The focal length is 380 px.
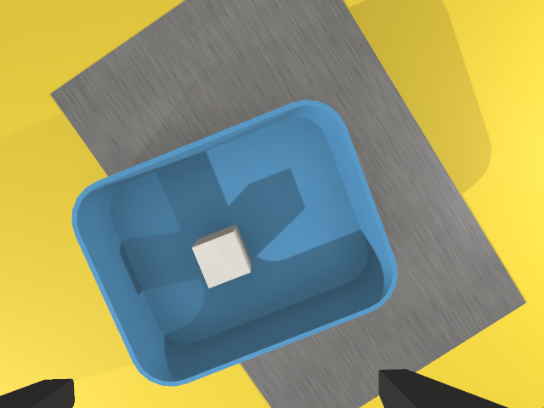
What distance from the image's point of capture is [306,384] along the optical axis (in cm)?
39.2

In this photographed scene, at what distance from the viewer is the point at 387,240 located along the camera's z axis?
0.307 metres

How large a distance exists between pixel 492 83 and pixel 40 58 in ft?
1.418

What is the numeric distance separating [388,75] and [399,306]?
0.753 ft

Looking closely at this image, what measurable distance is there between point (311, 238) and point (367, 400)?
0.183 meters

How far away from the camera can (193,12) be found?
35.1 cm

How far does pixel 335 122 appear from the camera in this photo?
305mm

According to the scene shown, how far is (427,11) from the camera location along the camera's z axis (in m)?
0.361

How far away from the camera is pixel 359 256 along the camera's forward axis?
1.239 feet

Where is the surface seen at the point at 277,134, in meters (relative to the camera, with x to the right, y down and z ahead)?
(0.005, -0.066, 0.362)

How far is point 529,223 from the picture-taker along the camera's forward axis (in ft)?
1.267

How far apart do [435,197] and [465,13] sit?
0.580 feet

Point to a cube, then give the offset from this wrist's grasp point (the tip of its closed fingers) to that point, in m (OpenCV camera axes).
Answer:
(222,256), offset (-0.030, -0.010, 0.216)

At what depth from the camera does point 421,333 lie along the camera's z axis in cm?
39.2

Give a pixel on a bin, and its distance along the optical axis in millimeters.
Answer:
(281, 227), 371 millimeters

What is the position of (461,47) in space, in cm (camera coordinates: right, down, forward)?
(18.1, -15.0, 36.6)
